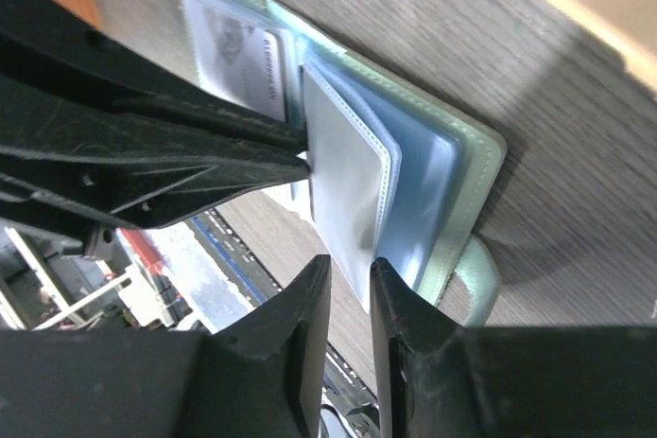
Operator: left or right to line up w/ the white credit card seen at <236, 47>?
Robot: left
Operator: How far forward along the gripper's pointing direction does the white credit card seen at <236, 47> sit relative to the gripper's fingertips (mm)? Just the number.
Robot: 74
